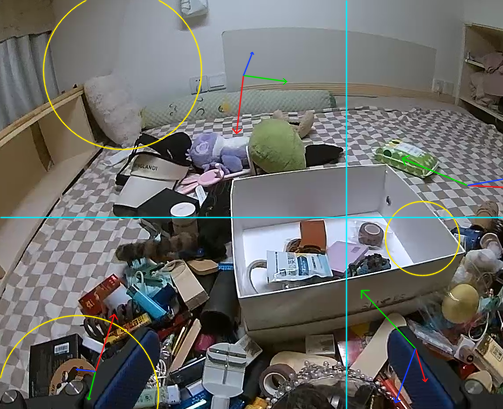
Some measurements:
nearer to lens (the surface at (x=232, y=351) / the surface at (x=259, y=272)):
The surface at (x=232, y=351)
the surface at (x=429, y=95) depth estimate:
124 cm
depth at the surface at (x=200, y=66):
115 cm
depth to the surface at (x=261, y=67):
118 cm
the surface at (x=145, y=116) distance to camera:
106 cm
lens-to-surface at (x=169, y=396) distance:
21 cm
